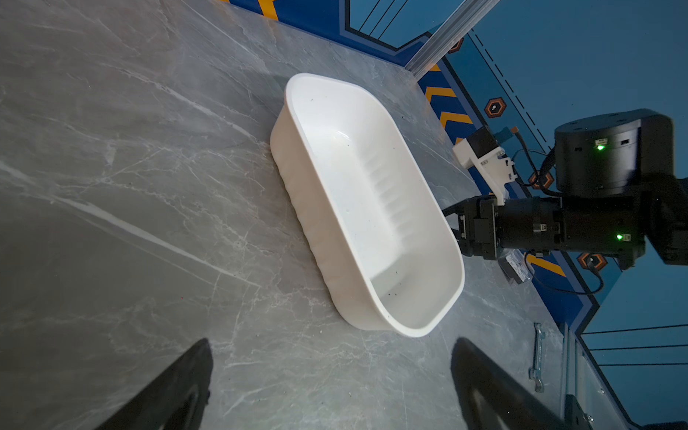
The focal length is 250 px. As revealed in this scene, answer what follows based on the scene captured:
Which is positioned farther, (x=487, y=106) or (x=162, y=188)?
(x=487, y=106)

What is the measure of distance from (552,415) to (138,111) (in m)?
0.28

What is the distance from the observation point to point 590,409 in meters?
0.48

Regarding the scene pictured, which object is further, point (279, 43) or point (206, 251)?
point (279, 43)

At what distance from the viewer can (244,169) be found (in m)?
0.23

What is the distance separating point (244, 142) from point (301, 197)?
0.264 ft

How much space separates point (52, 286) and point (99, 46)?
17.9 centimetres

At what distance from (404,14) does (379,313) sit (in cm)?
58.5

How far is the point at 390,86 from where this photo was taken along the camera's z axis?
538mm

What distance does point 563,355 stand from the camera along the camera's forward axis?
0.51 m

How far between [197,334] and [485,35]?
0.81 metres

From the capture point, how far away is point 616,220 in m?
0.23

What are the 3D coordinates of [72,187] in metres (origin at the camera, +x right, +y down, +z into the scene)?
(-0.170, -0.016, 0.149)

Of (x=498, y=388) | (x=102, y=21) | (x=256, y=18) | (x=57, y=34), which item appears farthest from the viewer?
(x=256, y=18)

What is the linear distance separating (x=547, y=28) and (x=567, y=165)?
1.750 feet

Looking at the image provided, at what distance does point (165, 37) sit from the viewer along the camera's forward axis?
233 mm

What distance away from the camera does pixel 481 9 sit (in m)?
0.60

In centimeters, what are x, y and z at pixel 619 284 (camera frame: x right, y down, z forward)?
(56.5, 13.3, 52.7)

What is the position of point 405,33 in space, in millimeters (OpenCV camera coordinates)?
(141, -393, 572)

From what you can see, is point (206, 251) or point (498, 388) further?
point (206, 251)

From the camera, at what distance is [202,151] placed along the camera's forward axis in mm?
211

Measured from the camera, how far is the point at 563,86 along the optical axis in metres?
0.55

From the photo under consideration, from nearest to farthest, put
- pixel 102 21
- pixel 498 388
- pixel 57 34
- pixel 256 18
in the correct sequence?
pixel 498 388
pixel 57 34
pixel 102 21
pixel 256 18
